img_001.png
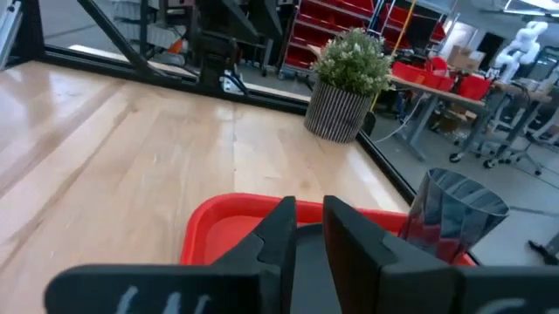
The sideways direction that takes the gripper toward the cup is right.
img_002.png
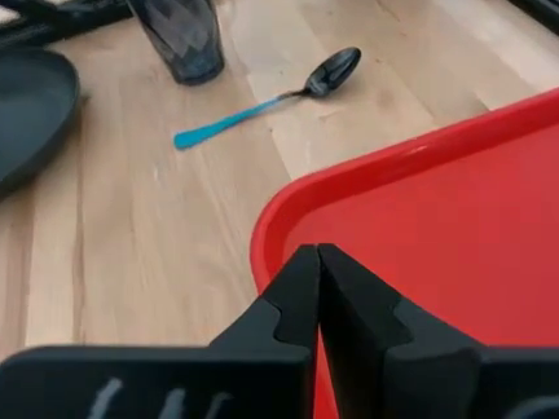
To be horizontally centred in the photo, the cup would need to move right.
